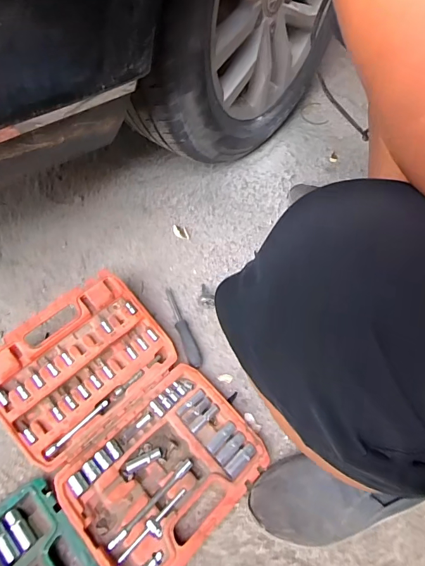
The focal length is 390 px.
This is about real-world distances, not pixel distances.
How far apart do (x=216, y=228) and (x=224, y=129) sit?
0.201m

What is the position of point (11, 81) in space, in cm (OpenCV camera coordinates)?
(-18.7, -18.8, 34.1)

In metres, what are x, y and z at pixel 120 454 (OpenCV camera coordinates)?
(-0.133, 0.245, 0.578)

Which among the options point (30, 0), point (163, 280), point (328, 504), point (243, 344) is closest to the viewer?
point (243, 344)

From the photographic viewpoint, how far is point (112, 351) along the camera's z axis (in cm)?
62.9

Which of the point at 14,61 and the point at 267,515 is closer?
the point at 14,61

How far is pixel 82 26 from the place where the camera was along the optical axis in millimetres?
339

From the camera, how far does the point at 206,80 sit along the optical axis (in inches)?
22.53

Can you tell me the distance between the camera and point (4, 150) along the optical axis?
41.4 centimetres

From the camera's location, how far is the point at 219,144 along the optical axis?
0.725 meters

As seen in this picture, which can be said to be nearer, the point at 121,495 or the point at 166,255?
the point at 121,495

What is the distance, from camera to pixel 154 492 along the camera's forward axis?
1.893ft

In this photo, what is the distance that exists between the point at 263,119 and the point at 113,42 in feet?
1.715

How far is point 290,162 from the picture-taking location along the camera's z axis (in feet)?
2.943

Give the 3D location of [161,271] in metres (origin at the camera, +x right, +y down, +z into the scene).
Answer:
(-0.100, -0.025, 0.748)

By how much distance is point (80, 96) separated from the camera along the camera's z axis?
1.292 feet

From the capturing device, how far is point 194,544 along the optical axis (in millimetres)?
547

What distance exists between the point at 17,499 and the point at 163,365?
260mm

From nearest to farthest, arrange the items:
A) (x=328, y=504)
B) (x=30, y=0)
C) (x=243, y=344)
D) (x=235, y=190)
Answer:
(x=243, y=344), (x=30, y=0), (x=328, y=504), (x=235, y=190)

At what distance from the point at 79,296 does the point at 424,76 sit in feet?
1.830

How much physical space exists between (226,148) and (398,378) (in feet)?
2.125

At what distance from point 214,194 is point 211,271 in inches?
7.50

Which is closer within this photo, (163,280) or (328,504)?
(328,504)
